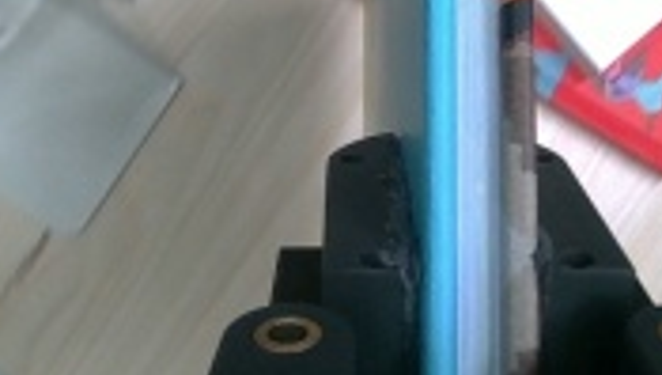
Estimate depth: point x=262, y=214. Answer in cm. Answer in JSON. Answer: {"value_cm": 36.6}
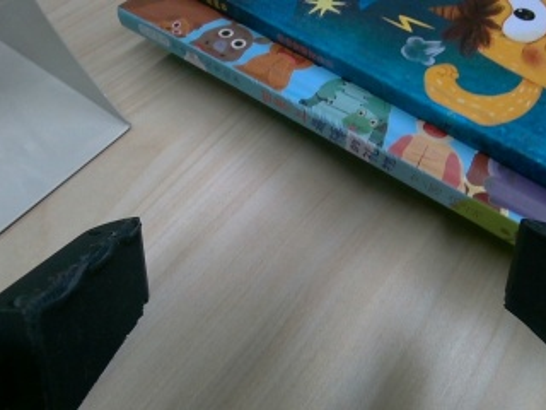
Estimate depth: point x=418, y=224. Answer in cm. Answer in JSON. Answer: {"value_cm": 14.8}
